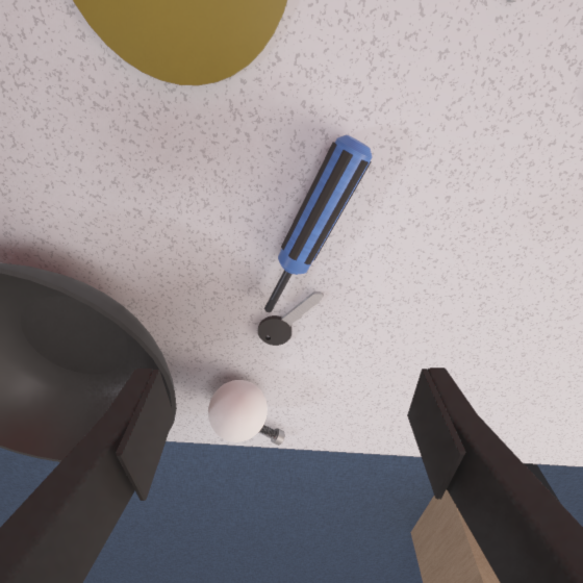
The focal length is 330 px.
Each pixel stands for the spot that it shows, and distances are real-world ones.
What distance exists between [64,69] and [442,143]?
17.7cm

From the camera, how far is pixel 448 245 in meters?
0.189

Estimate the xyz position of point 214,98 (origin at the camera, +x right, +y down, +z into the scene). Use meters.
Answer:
(-0.035, -0.089, 0.151)

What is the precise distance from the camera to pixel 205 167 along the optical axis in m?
0.168

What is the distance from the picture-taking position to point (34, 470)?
6.765ft

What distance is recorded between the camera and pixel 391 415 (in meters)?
0.275

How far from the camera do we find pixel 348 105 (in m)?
0.151

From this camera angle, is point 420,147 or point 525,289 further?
point 525,289

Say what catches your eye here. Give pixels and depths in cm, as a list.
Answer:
- bowl [64, 359]: 24.1 cm
- ball [237, 410]: 22.1 cm
- screwdriver [321, 208]: 15.8 cm
- bolt [274, 434]: 27.9 cm
- key [281, 326]: 21.9 cm

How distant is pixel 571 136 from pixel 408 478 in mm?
2308

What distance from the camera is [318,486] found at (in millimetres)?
2100

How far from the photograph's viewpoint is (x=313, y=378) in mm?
252

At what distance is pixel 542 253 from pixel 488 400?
13.0 centimetres

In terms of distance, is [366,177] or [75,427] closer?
[366,177]

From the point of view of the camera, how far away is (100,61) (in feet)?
0.473

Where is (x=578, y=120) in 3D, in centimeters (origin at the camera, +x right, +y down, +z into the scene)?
(13.3, -8.0, 15.3)

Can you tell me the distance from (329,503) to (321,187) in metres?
2.551
